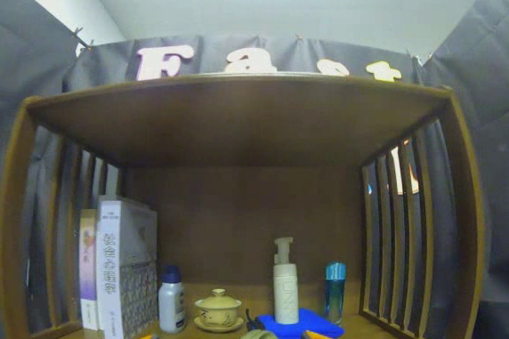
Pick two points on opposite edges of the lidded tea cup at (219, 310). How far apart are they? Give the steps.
True span ≈ 8.3 cm
Endpoints: (194, 310), (242, 310)
Span in the image = 242 - 194 = 48 px
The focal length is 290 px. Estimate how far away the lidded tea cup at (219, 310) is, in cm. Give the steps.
Distance = focal length · true span / span in the image = 290 · 8.3 / 48 = 50.1 cm
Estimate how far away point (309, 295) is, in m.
0.573
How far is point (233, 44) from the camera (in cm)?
121.7
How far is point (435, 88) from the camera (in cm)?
26.1
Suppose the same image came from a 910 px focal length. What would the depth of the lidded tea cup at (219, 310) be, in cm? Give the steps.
Distance = focal length · true span / span in the image = 910 · 8.3 / 48 = 157.4 cm
